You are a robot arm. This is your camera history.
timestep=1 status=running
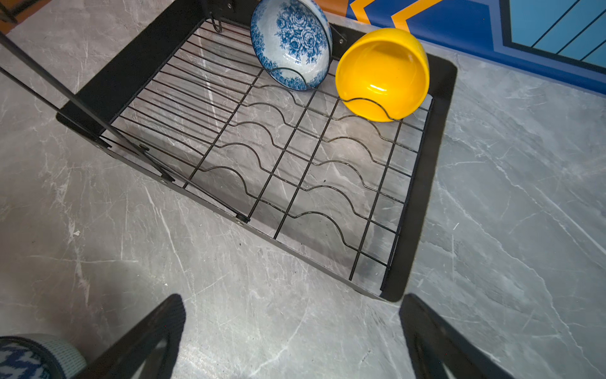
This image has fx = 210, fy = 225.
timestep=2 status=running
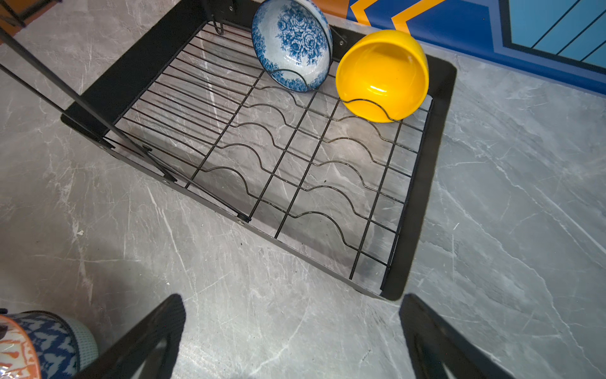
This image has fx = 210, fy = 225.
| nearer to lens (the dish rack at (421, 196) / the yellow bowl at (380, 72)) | The dish rack. |
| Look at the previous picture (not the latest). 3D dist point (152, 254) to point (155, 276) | 25 mm. |
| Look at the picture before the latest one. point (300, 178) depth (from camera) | 286 mm. |
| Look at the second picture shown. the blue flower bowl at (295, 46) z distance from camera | 327 mm. |
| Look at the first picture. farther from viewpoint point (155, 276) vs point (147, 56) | Point (147, 56). |
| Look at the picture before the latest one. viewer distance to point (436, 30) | 394 mm. |
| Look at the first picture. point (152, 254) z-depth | 257 mm. |
